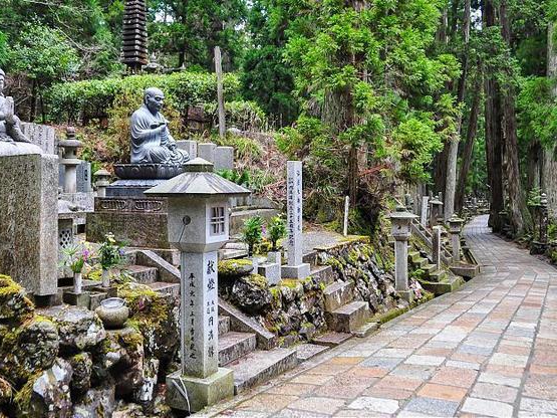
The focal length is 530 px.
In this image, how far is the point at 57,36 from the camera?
59.6ft

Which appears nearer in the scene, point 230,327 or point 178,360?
point 178,360

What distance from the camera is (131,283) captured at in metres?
5.58

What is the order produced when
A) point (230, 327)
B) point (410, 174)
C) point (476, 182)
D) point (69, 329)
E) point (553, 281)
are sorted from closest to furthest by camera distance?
point (69, 329)
point (230, 327)
point (410, 174)
point (553, 281)
point (476, 182)

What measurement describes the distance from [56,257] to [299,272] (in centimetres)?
404

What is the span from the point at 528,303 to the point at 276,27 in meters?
10.6

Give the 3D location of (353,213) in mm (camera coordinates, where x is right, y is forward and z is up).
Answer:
(1791, 12687, -108)

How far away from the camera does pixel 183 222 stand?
480 cm

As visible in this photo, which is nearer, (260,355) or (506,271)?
(260,355)

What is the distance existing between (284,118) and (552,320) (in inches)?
554

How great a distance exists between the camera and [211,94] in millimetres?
17996

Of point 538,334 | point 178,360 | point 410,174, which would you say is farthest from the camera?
point 410,174

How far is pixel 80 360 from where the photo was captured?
415 centimetres

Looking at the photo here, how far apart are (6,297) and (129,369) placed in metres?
1.18

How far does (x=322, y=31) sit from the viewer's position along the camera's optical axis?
1250 centimetres

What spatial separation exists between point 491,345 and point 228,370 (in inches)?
160

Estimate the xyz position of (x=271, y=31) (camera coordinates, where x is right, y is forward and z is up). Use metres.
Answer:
(-0.24, 17.50, 5.84)

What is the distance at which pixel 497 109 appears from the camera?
26996mm

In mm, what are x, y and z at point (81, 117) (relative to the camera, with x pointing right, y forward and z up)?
(-6812, 18266, 3179)

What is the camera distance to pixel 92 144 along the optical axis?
16175mm

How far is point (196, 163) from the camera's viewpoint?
4965mm

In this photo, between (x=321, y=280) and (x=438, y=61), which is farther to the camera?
(x=438, y=61)

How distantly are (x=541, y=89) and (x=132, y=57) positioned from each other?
1633 cm
